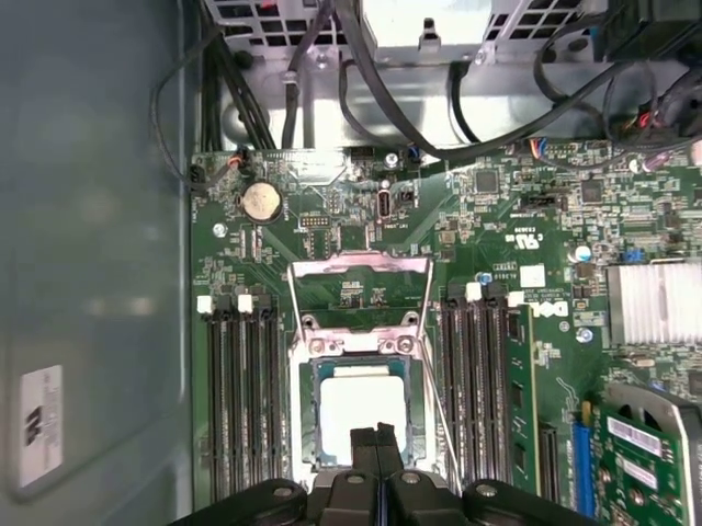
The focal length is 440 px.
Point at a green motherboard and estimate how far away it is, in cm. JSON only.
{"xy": [422, 295], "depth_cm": 23.7}
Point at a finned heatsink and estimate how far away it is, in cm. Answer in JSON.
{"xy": [654, 298], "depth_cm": 22.5}
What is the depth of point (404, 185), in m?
0.24
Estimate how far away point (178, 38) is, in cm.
23.2
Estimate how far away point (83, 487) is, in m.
0.14
